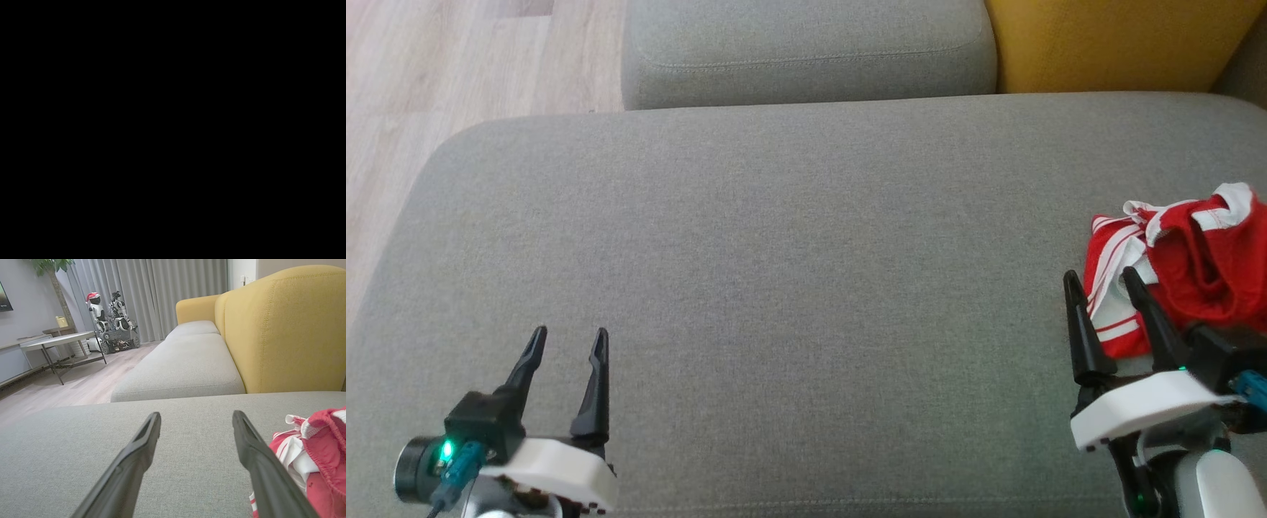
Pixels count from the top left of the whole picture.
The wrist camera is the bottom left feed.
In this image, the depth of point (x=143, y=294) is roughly 3.60 metres.
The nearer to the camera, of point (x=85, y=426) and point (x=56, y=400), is point (x=85, y=426).
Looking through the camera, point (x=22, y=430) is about 0.52 metres away.
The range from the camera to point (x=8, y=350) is 2.17 metres.
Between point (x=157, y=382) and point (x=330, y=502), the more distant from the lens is point (x=157, y=382).
